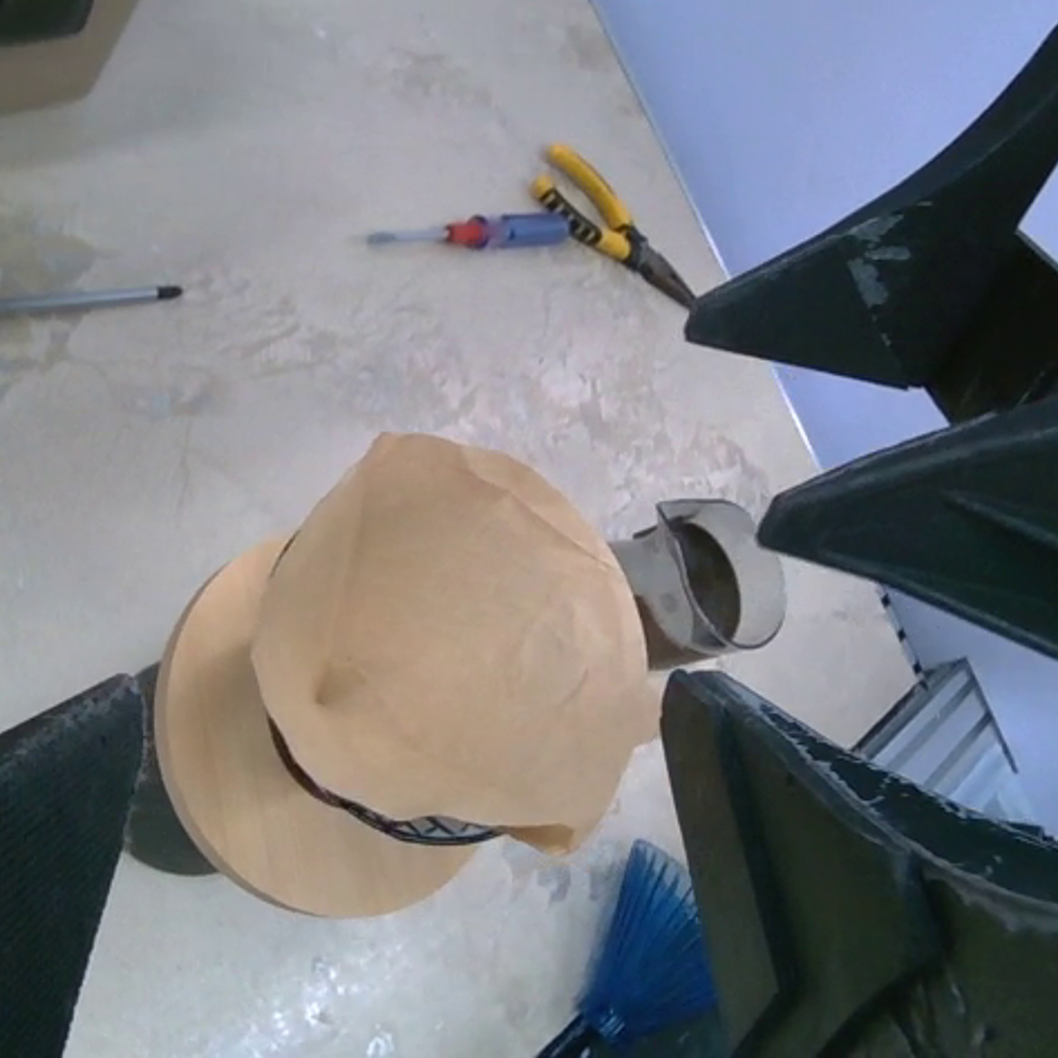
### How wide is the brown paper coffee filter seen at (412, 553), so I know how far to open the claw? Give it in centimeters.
9.8

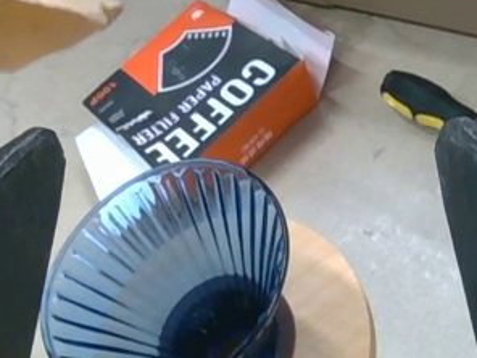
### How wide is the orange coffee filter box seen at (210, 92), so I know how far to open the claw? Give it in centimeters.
12.9

